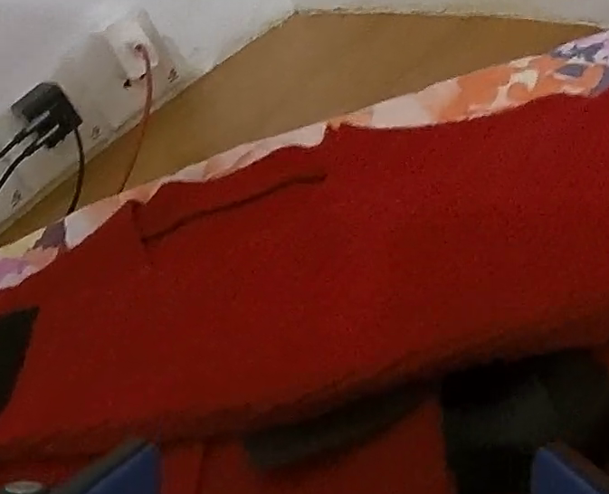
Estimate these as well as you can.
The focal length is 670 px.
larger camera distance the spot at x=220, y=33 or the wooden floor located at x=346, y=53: The spot at x=220, y=33.
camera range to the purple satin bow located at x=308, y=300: Can't see any purple satin bow.
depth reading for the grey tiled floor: No grey tiled floor in view.
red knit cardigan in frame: Yes.
